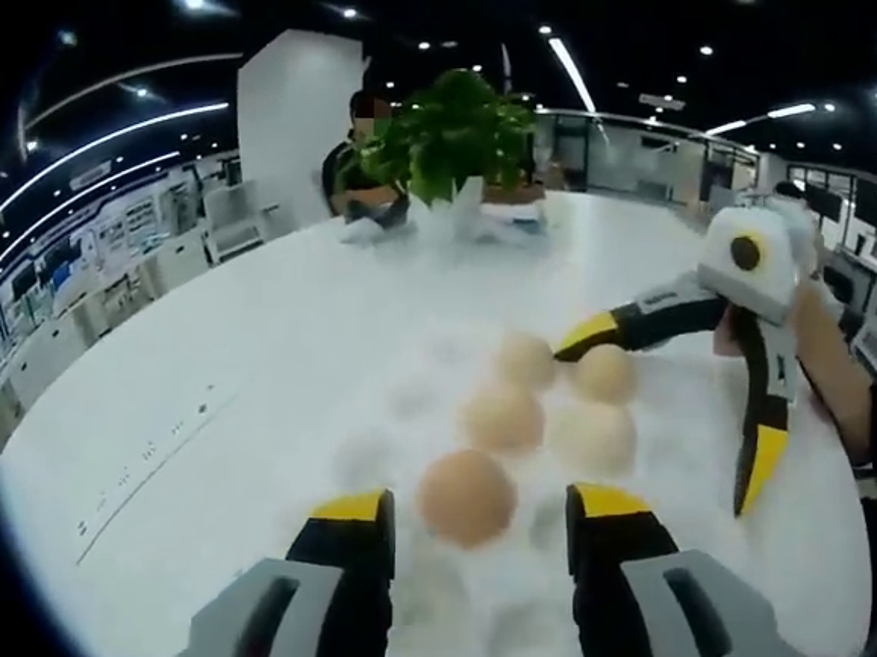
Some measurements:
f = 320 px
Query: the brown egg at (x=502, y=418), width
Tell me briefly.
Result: Just about 4.4 cm.
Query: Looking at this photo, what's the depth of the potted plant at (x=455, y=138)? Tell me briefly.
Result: 42.6 cm or so.
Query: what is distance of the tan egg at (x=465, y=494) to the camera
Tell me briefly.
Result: The camera is 12.1 cm from the tan egg at (x=465, y=494).
